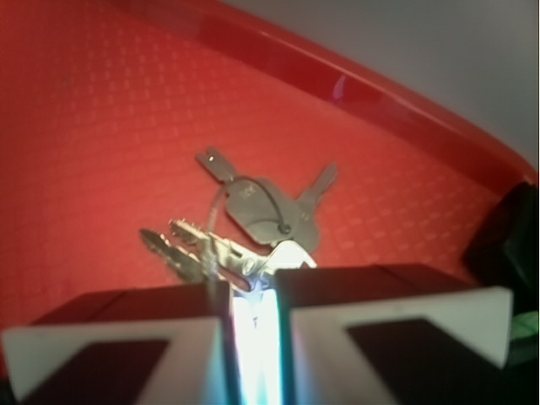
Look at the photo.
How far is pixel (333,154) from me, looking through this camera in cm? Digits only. 12.8
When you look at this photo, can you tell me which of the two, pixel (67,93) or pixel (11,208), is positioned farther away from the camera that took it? pixel (67,93)
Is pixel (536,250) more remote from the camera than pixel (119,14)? No
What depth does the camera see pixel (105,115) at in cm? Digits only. 11.8
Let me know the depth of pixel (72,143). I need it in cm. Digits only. 11.0
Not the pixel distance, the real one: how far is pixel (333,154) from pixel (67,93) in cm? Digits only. 12.4
